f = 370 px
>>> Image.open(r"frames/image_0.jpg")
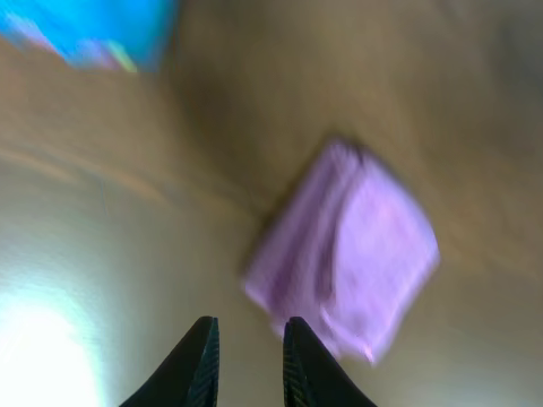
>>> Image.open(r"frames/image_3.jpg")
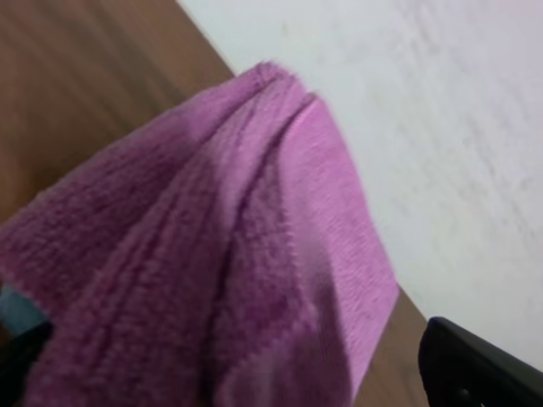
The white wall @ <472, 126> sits 36.6 centimeters from the camera.
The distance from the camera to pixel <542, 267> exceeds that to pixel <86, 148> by 23.0 centimeters.
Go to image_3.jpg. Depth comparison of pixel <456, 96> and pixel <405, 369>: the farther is pixel <405, 369>.
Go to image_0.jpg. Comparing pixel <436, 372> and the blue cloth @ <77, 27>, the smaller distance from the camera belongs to the blue cloth @ <77, 27>.
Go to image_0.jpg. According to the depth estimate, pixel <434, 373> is 37.8 centimeters from the camera.
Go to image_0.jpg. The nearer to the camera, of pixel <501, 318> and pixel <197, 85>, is pixel <197, 85>.
